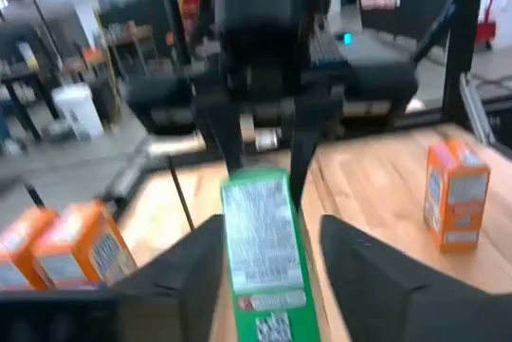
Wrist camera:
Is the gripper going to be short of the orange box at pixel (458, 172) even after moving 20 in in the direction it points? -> Nope
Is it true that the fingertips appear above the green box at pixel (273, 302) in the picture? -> Yep
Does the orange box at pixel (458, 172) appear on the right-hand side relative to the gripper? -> Yep
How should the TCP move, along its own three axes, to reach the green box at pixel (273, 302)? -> Right 0.2 in, down 2.3 in and forward 1.0 in
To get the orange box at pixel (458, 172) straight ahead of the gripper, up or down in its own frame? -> Down
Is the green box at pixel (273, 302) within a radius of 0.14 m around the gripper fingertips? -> Yep
